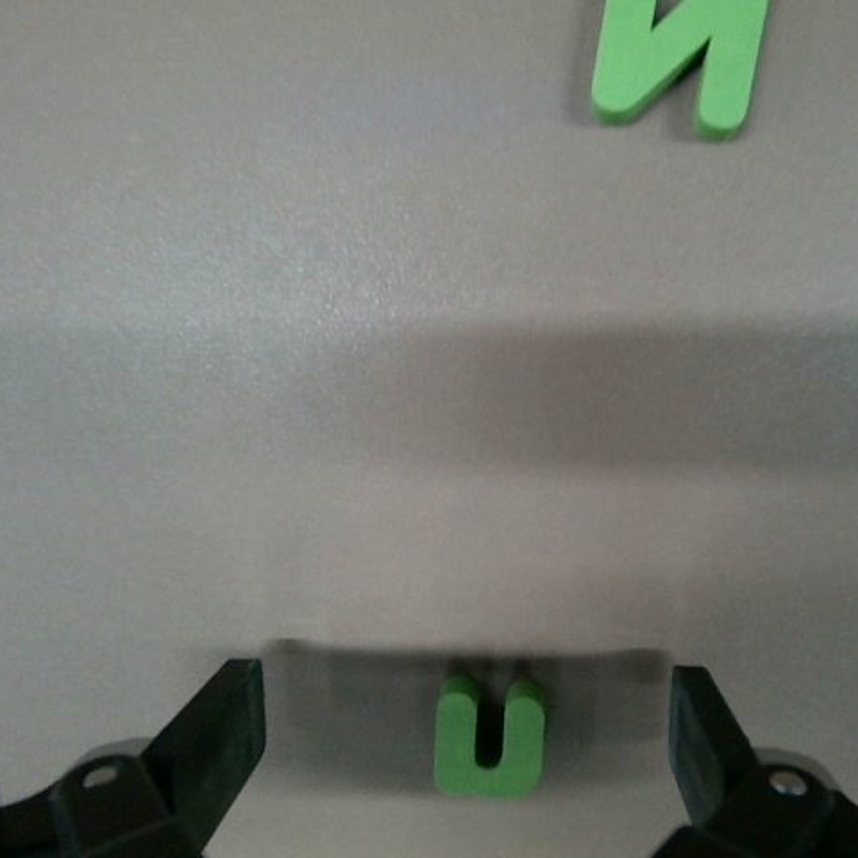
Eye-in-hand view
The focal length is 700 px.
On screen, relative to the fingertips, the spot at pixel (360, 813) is lower.
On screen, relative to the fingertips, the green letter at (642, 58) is higher.
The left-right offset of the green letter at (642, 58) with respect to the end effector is 4cm to the right.
